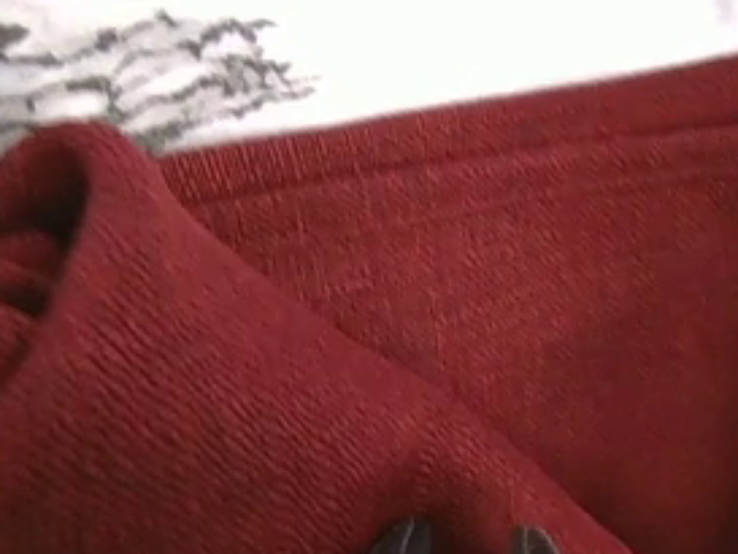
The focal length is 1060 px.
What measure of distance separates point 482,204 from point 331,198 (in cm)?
2.5

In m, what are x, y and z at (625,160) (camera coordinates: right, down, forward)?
(0.041, -0.018, 0.167)

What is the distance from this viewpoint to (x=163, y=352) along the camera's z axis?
4.68 inches

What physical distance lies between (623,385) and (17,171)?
10.2 centimetres

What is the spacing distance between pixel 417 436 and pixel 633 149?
0.197 ft

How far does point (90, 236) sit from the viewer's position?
0.389 ft

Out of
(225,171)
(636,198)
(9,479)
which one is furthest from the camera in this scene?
(636,198)

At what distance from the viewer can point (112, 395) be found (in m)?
0.116

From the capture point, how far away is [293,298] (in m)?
0.142

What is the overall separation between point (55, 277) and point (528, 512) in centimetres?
7.4

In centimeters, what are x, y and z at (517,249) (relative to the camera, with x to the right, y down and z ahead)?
(2.3, -0.4, 16.0)

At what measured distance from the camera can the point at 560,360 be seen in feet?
0.553

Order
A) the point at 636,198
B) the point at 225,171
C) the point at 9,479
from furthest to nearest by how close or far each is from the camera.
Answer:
the point at 636,198 > the point at 225,171 > the point at 9,479

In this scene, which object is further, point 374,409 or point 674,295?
point 674,295

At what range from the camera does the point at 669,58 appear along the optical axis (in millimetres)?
171

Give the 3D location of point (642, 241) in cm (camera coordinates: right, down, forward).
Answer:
(4.5, -0.6, 17.3)

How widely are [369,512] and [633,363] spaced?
6.4 centimetres

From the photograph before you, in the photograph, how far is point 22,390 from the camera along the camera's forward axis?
0.371 feet

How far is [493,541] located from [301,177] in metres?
0.058

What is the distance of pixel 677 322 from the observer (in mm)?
181

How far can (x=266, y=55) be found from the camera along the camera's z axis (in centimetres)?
13.8

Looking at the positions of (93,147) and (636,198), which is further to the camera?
(636,198)
